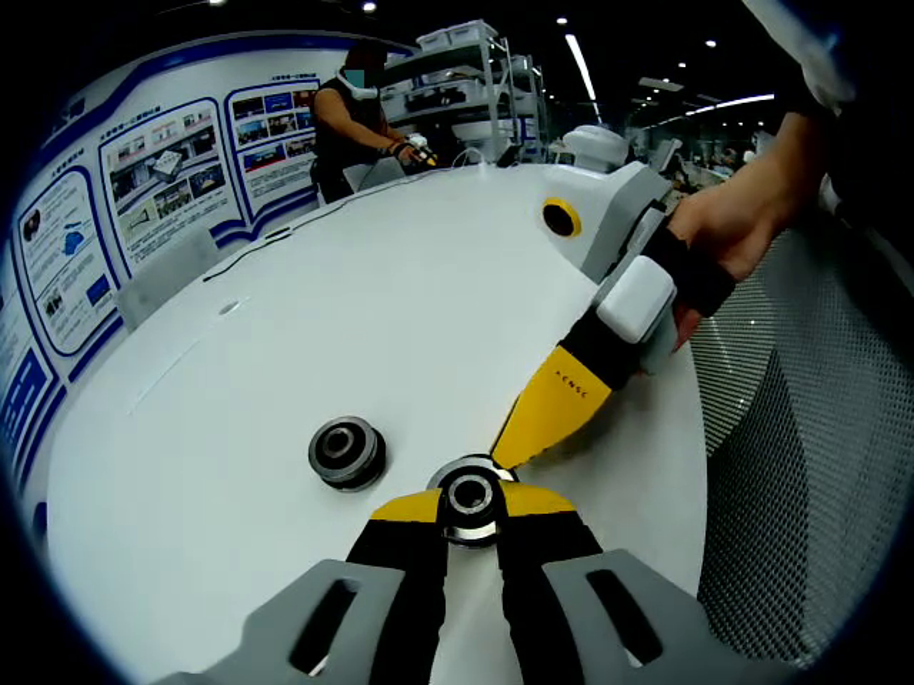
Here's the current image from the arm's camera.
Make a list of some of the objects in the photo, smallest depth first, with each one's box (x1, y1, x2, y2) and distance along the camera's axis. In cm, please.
- white storage bin: [381, 93, 407, 120]; 193.7 cm
- white storage bin: [514, 88, 537, 116]; 228.1 cm
- white storage bin: [451, 118, 514, 146]; 290.1 cm

